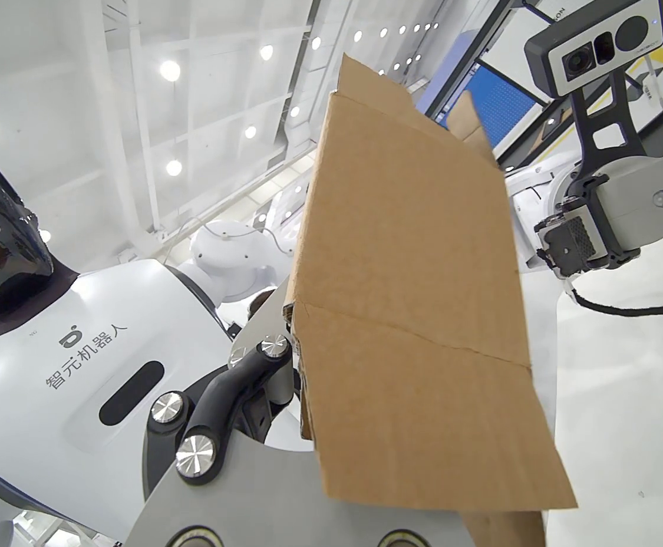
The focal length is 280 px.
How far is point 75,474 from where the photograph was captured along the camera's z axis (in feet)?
0.73

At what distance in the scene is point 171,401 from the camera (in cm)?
7.4

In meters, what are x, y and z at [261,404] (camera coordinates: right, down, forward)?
(-0.022, 0.039, 0.083)

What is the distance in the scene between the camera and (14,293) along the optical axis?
0.32 m

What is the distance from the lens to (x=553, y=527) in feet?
0.85

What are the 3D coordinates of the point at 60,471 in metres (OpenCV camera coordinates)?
(-0.234, 0.173, 0.219)

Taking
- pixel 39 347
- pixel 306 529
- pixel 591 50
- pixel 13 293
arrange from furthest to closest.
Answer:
1. pixel 13 293
2. pixel 39 347
3. pixel 591 50
4. pixel 306 529

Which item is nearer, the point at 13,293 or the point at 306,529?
the point at 306,529

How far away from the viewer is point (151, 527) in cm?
4.9

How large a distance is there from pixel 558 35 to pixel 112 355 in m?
0.42

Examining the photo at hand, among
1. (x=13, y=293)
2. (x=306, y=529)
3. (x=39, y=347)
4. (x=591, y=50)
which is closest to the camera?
(x=306, y=529)

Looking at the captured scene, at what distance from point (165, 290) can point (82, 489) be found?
0.20 meters

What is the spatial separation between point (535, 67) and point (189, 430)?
0.807 ft

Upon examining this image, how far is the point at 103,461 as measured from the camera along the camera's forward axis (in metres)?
0.24

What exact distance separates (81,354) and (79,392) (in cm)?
3.4

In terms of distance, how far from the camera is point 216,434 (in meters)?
0.06

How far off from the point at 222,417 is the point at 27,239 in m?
0.46

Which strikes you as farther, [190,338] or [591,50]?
[190,338]

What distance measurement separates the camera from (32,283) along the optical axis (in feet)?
1.11

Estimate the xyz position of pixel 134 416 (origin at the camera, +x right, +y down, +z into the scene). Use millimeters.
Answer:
(-192, 139, 260)

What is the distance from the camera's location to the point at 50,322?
0.873 feet

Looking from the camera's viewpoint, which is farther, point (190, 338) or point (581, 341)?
point (581, 341)

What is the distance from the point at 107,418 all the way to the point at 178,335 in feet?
0.31
